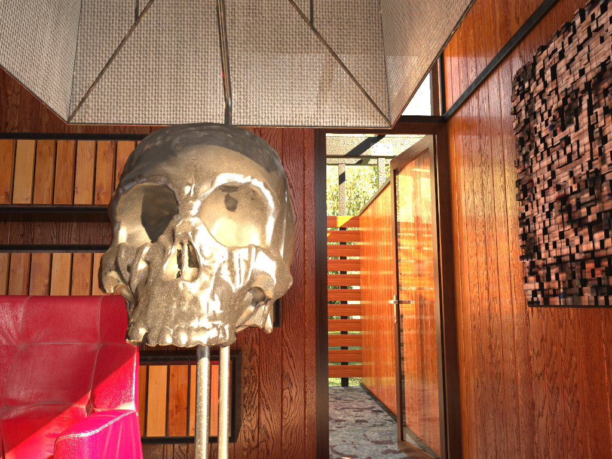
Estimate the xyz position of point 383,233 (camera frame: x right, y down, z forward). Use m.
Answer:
(0.70, 0.03, 4.75)

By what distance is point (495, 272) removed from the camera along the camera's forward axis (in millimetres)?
2311

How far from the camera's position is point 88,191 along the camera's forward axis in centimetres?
251

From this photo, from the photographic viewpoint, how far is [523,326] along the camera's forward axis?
204cm

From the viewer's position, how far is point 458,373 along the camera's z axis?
2.78 meters

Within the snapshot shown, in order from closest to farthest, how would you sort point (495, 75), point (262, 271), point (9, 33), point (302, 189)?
point (262, 271)
point (9, 33)
point (495, 75)
point (302, 189)

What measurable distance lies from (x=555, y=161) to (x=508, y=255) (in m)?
0.60

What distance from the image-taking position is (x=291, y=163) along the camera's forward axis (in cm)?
290

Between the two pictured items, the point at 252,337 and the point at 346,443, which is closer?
the point at 252,337

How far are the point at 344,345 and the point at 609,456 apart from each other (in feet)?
14.9

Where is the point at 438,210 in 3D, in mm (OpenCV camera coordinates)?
(732, -104, 2916)

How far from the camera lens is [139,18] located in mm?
432

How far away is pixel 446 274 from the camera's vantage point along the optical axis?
2.85 metres

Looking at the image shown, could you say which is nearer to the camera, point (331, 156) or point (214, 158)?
point (214, 158)

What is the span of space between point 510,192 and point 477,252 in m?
0.44

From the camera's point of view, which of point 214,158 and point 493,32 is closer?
point 214,158

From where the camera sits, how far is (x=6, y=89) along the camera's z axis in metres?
2.88

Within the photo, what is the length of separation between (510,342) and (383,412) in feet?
8.62

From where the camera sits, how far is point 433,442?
9.66ft

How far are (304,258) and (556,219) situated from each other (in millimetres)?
1423

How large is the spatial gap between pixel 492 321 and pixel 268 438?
4.14ft

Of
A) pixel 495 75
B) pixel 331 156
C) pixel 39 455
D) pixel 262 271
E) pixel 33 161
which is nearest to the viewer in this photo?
pixel 262 271

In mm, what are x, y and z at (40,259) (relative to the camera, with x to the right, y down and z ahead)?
(-1229, 137, 2452)
